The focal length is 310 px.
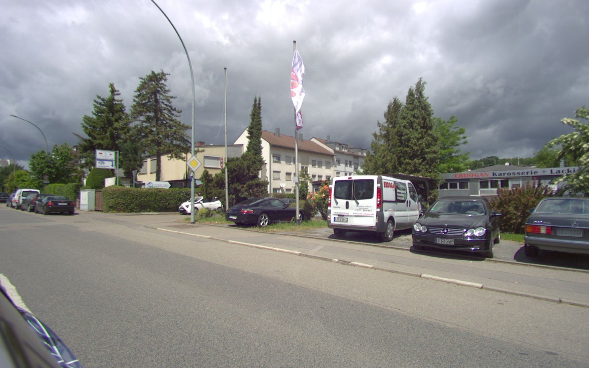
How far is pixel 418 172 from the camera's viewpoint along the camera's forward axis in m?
28.0

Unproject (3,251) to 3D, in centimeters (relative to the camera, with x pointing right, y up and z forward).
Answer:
(-702, -164, 750)

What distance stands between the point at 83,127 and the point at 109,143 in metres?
2.56

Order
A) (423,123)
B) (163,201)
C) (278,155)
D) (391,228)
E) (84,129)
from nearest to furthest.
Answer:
(391,228) < (163,201) < (423,123) < (84,129) < (278,155)

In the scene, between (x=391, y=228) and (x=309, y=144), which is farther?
(x=309, y=144)

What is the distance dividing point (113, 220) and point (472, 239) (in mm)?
18264

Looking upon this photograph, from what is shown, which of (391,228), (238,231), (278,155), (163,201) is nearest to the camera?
(391,228)

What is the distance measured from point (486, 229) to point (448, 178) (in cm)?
2771

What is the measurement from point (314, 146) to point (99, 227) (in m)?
49.9

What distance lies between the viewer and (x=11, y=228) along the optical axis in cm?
1255

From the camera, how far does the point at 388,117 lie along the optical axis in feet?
98.4

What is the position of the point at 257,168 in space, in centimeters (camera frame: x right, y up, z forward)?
(-187, 80, 1767)

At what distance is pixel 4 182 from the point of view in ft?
204

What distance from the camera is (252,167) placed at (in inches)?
683

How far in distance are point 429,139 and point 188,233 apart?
2355 centimetres

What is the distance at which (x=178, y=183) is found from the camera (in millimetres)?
35739

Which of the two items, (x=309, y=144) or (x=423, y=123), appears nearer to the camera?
(x=423, y=123)

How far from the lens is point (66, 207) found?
21108 millimetres

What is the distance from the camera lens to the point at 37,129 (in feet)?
119

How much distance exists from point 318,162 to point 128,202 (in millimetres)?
38770

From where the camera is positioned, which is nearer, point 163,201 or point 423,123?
point 163,201

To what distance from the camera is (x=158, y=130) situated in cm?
2695

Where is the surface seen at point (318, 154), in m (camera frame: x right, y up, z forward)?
(5.34, 5.26, 57.39)
